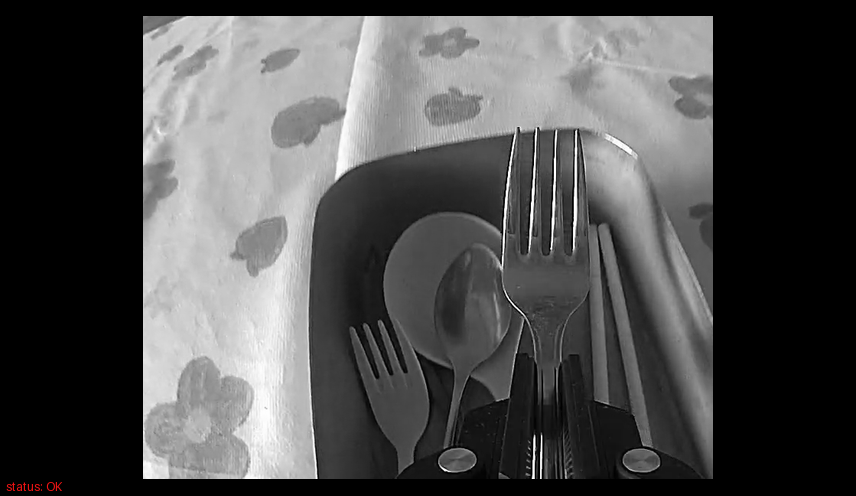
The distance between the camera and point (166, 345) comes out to 8.5 inches.
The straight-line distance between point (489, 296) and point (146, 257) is 8.5 inches.
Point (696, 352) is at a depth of 5.2 inches.
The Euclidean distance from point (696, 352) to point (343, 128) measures 9.1 inches.
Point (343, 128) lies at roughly 11.1 inches from the camera.
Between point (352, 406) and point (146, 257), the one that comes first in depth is point (352, 406).
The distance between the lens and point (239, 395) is 7.6 inches.
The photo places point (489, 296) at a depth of 6.7 inches.
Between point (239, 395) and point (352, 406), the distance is 2.8 inches.
